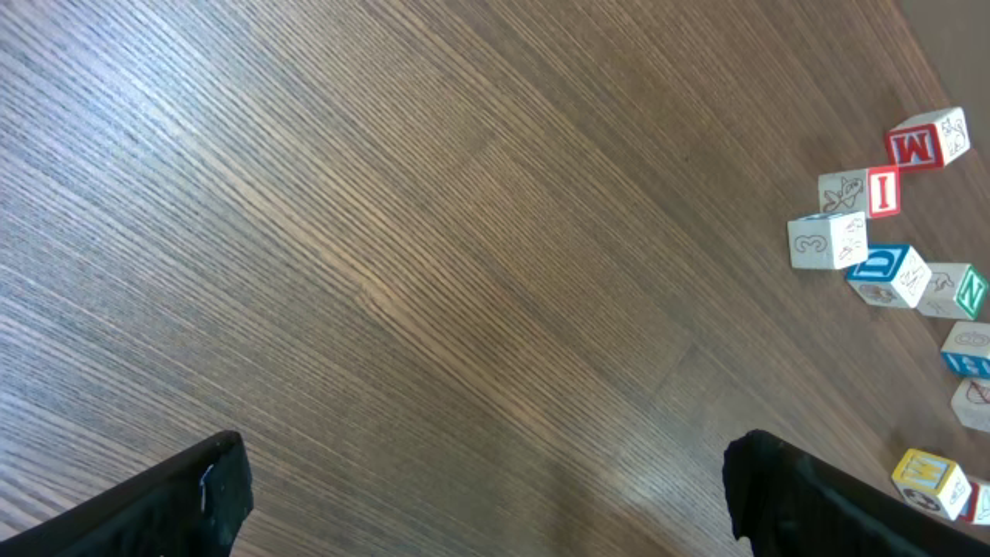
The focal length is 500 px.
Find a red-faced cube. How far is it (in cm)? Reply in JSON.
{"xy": [930, 138], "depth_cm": 32.3}
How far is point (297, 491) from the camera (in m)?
0.214
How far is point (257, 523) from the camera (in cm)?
20.8
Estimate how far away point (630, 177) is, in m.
0.269
